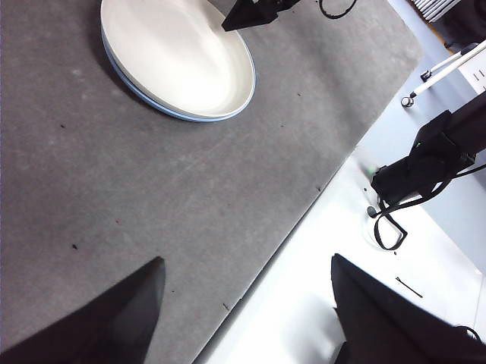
**Question:** Could you tell me the side and height adjustment to line the gripper up with the plates at pixel 178,57? In cm, please. No need to be exact. Spell it out.
**Answer:** Left: nine centimetres, then up: seven centimetres

**Question:** tcp to the plates at pixel 178,57 along the approach axis, how far
In cm, please. No need to be exact. Spell it out.
**Answer:** Thirty-seven centimetres

